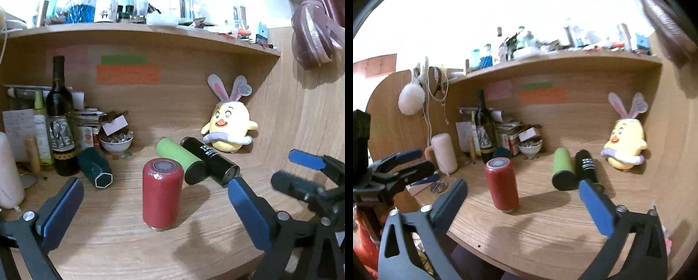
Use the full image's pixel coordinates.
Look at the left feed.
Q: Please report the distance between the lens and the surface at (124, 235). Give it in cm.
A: That's 26.5 centimetres.
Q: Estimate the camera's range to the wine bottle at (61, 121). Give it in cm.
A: Looks like 33.3 centimetres.
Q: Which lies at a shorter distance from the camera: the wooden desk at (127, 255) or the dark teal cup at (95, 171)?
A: The wooden desk is the nearer one.
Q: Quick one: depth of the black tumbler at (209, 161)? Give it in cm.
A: Close to 44.3 centimetres.
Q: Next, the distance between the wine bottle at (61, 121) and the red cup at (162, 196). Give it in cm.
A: Approximately 27.7 centimetres.
